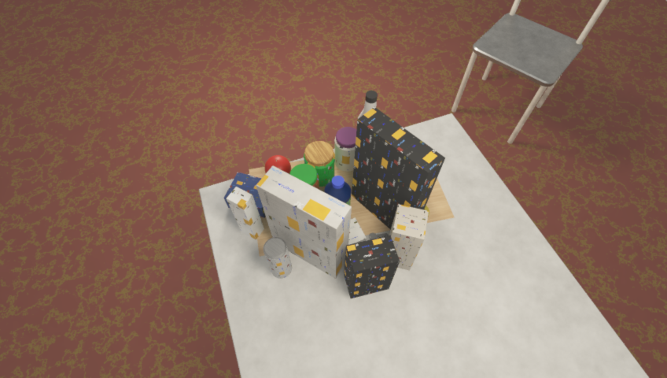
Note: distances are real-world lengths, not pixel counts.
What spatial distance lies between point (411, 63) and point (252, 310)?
2155 millimetres

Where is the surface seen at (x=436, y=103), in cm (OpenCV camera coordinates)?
(64.4, -53.6, 237.0)

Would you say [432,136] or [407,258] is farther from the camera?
[432,136]

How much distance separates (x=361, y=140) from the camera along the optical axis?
846 mm

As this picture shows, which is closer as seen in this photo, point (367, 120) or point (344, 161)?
point (367, 120)

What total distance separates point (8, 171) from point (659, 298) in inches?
132.06

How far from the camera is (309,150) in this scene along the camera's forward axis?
1.012 m

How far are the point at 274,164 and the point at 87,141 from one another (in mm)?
1735

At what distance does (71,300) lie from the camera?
170.6 cm

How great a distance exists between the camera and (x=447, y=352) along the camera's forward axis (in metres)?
0.848

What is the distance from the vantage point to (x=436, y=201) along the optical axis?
1.059 metres

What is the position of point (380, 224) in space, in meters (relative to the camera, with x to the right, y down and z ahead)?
(0.127, 0.095, 1.021)

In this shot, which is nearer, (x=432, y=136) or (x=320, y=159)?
(x=320, y=159)

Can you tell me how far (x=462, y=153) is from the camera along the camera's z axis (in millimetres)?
1152

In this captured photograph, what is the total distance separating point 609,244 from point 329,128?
1.567m

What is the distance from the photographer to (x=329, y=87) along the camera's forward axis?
2445 millimetres

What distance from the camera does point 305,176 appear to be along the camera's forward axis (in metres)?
0.934

